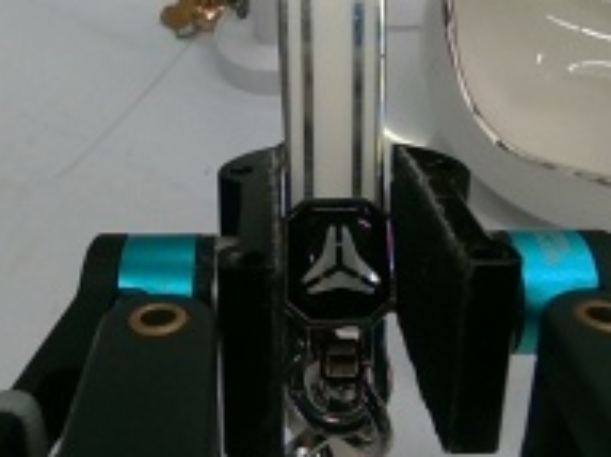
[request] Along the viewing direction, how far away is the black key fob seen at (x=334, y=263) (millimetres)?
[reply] 92 millimetres
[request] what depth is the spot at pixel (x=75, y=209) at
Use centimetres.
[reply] 28.8 centimetres
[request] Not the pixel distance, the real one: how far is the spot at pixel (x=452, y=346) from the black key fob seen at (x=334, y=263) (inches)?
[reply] 0.7 inches
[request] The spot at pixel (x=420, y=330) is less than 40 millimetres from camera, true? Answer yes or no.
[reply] no
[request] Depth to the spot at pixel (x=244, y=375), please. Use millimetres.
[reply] 82 millimetres
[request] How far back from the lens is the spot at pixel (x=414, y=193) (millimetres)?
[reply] 97 millimetres
